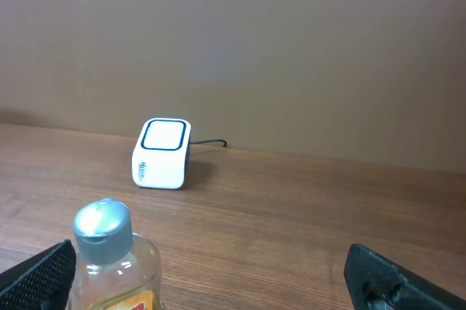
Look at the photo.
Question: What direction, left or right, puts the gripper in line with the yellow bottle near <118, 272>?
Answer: left

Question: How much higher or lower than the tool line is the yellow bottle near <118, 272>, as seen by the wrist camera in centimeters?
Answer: down by 6.0 centimetres

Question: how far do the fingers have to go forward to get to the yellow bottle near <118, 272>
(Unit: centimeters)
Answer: 4.7 centimetres

